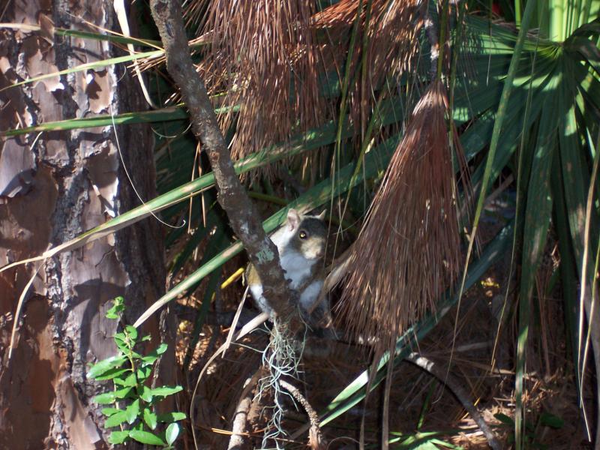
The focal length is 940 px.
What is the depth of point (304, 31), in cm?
79.4
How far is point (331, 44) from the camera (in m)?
0.84
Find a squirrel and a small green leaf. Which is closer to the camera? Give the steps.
Squirrel: pixel (298, 262), depth ≈ 114.9 cm
Small green leaf: pixel (105, 366), depth ≈ 80.3 cm
Compare the depths: 80.3 < 114.9
Answer: small green leaf
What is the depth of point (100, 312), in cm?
88.7
